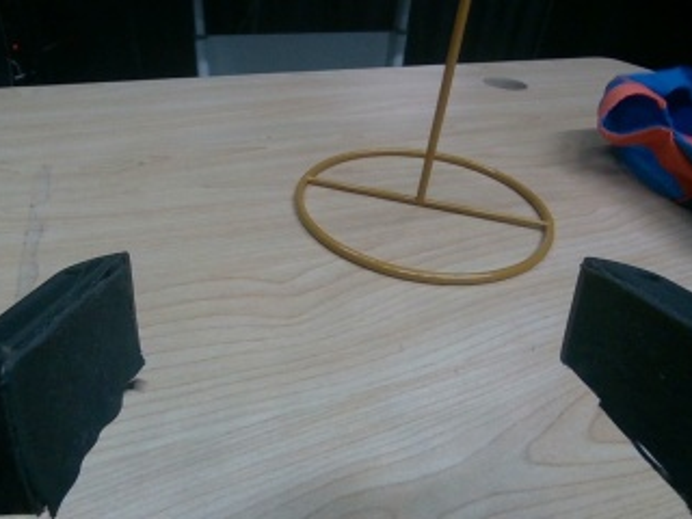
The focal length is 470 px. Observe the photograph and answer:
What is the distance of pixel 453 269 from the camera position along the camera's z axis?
9.99 inches

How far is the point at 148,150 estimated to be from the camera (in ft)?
1.130

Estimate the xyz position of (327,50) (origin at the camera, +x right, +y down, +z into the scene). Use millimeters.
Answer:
(-72, -787, 1767)

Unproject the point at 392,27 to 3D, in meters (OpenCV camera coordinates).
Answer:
(0.176, -0.895, 1.822)

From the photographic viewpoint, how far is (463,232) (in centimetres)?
28.4

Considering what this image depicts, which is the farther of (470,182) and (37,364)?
(470,182)

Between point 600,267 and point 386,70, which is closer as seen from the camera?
point 600,267

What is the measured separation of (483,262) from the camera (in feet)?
0.857

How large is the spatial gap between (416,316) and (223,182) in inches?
6.53

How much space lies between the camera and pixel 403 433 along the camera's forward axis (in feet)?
0.562

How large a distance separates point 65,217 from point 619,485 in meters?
0.292

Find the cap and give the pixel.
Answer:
(680, 130)

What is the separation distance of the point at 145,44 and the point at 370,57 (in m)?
0.837

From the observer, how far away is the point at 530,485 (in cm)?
16.1

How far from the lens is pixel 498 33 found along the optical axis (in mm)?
2437

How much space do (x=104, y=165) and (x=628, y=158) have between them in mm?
388

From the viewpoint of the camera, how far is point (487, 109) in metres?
0.479

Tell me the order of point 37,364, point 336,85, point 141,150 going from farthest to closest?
point 336,85, point 141,150, point 37,364
